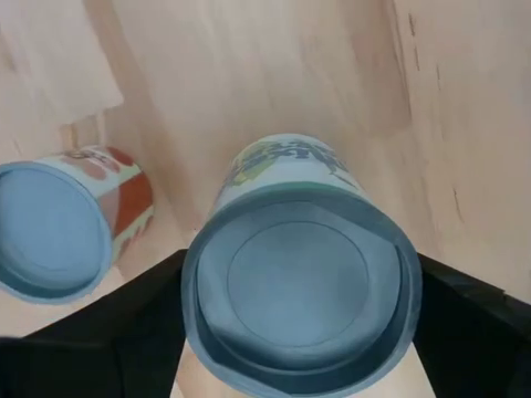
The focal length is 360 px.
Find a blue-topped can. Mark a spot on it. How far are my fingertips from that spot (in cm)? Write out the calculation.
Where the fingertips would meet: pixel (300, 263), depth ≈ 10.9 cm
Blue-topped can: pixel (297, 290), depth ≈ 9.7 cm
Ahead = object depth - fingertip depth = 9.7 - 10.9 = -1.2 cm
Right of the fingertips ≈ -0.2 cm
Down from the fingertips ≈ 0.5 cm
Distance = √(ahead² + right² + down²) = √((-1.2)² + (-0.2)² + 0.5²) = 1.3 cm
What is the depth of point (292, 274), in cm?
9.5
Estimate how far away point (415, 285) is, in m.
0.090
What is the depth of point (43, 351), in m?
0.042
